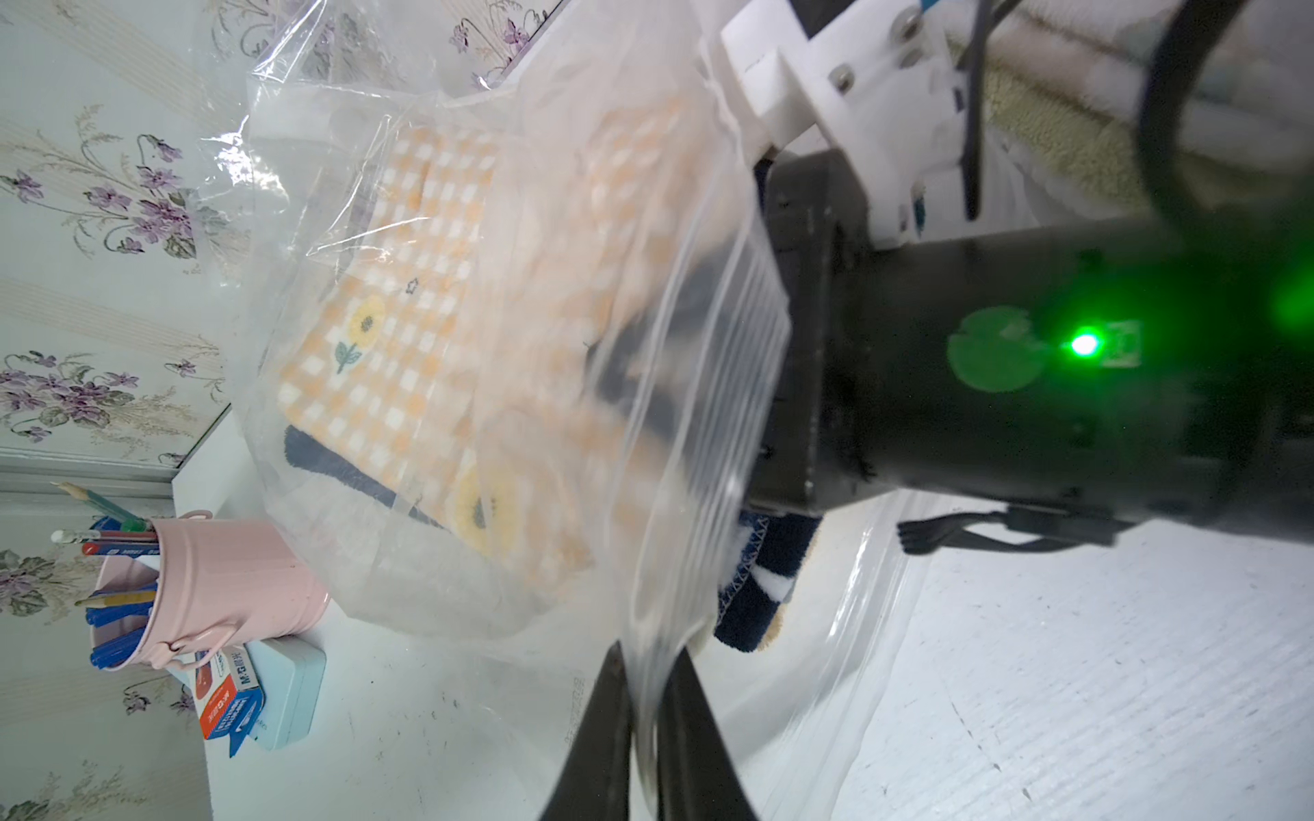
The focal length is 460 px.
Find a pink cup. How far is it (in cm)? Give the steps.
Pixel: (235, 594)
Edges: (176, 518), (220, 648)
Span in the image = √((220 − 176)² + (648 − 518)²) = 137 px
Real span ≈ 9.2 cm
Depth = focal length × real span ÷ span in the image = 460 × 9.2 ÷ 137 = 30.9 cm
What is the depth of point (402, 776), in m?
0.323
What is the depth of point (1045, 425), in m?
0.086
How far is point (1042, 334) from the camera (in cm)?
8.7
